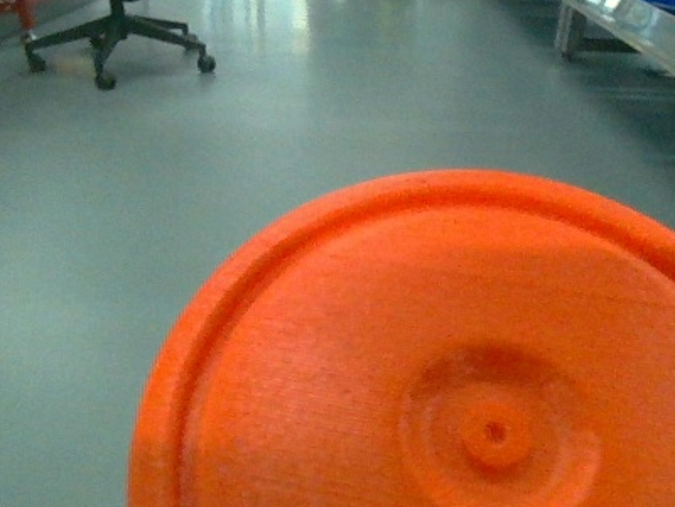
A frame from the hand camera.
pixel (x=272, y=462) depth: 2.9in
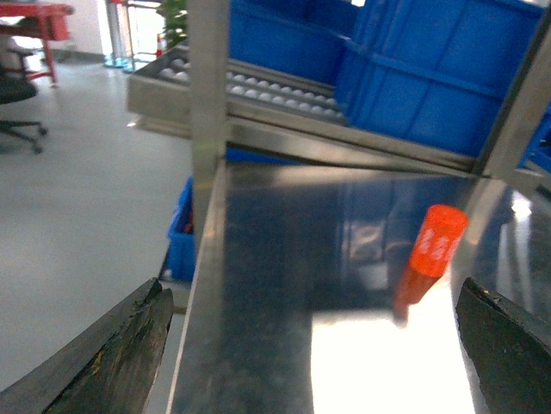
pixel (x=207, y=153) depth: 27.4in
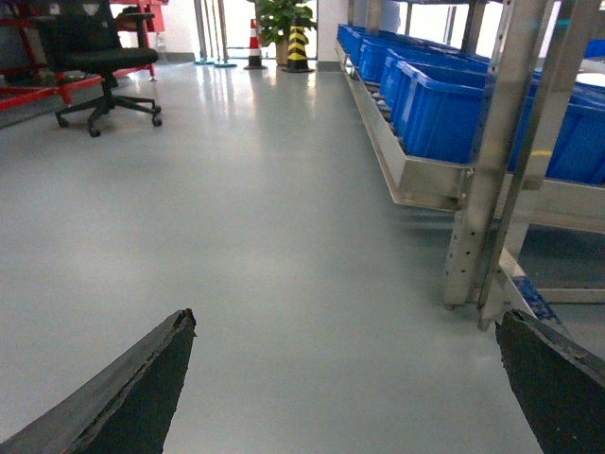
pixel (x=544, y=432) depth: 3.3in
